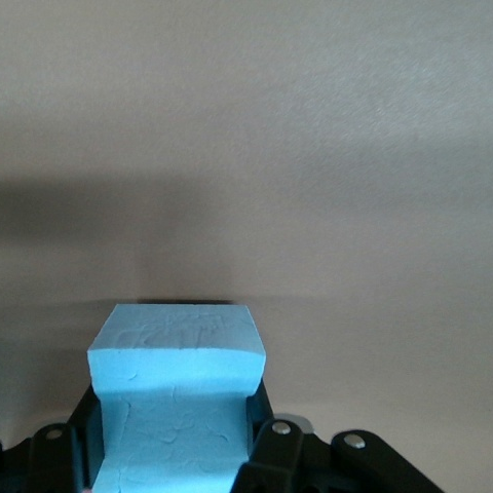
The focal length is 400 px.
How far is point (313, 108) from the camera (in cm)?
17.9
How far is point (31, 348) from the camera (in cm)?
20.7
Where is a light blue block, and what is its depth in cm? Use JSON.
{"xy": [175, 369], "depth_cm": 13.2}
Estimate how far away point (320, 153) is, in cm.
18.4
